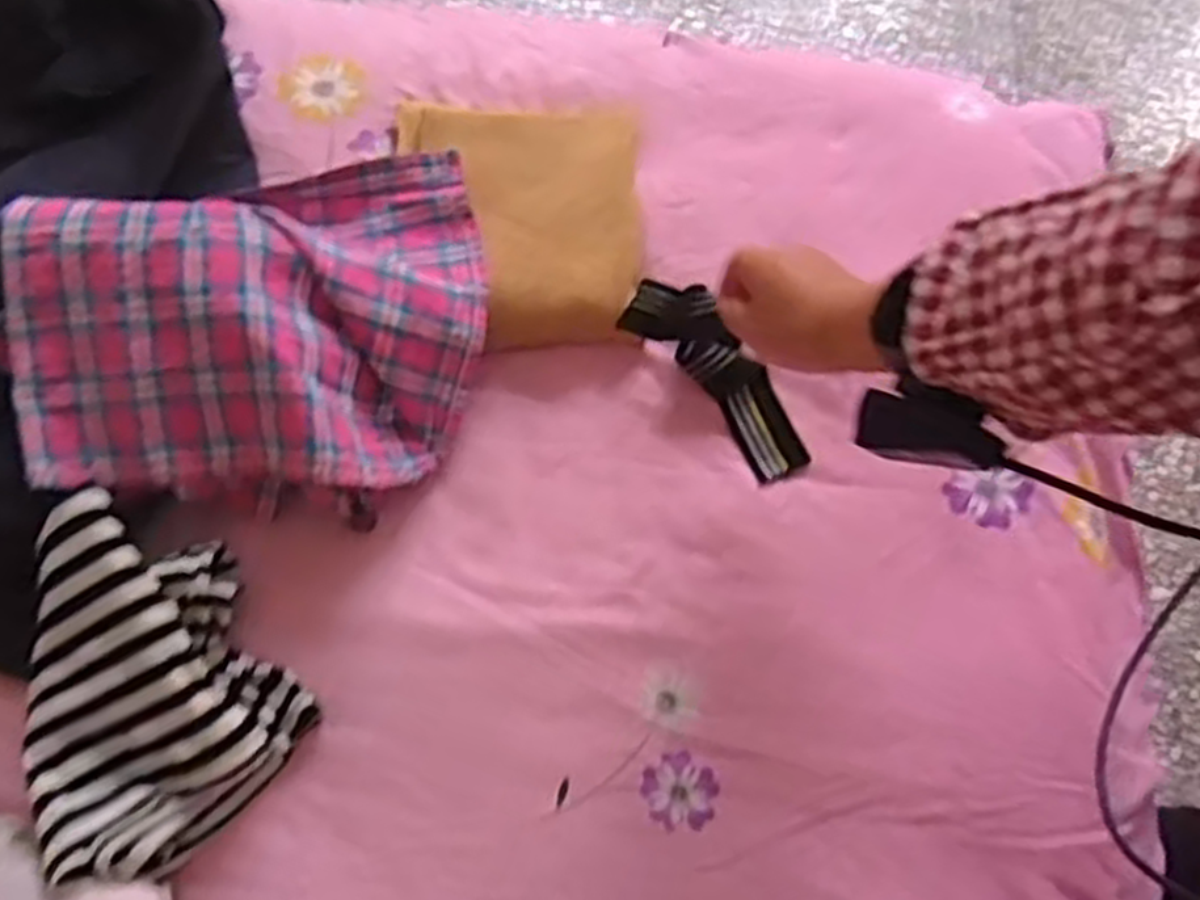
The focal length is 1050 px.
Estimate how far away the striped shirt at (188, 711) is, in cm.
64.0
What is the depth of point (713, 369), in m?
0.711
